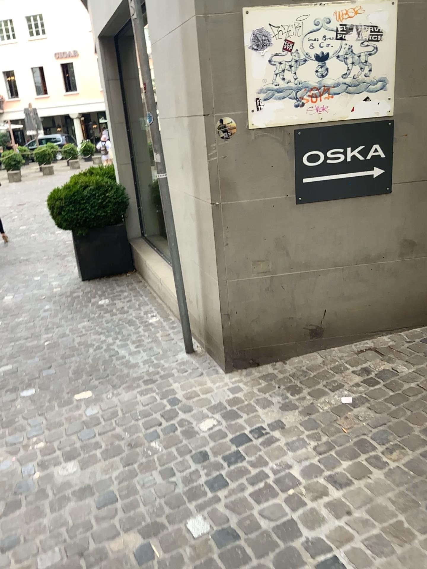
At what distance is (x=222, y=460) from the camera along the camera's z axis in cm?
216

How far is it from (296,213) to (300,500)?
1511 millimetres

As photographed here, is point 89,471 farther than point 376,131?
No

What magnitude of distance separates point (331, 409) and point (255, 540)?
34.1 inches

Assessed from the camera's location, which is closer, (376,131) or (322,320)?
(376,131)

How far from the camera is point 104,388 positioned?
9.85 ft

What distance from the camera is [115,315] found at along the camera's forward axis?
4.28 meters

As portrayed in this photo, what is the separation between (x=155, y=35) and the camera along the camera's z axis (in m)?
2.82

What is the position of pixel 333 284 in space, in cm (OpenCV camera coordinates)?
(74, 4, 288)

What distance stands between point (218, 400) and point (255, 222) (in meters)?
1.03

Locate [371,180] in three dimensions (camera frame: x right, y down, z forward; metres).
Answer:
(0.91, -0.56, 2.70)

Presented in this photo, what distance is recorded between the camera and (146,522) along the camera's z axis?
73.7 inches

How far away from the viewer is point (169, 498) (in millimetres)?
1981

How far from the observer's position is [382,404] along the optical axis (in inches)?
93.2

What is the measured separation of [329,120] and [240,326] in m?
1.29

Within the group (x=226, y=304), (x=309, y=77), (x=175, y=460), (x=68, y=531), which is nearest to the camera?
(x=68, y=531)

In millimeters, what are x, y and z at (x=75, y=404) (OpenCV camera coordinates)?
(-829, 765, 2865)

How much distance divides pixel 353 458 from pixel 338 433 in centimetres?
18

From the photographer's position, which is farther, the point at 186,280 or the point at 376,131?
the point at 186,280

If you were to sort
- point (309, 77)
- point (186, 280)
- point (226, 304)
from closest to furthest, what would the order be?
point (309, 77) < point (226, 304) < point (186, 280)

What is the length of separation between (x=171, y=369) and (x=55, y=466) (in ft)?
3.33

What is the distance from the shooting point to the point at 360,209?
2754 millimetres

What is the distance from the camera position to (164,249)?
4.38m
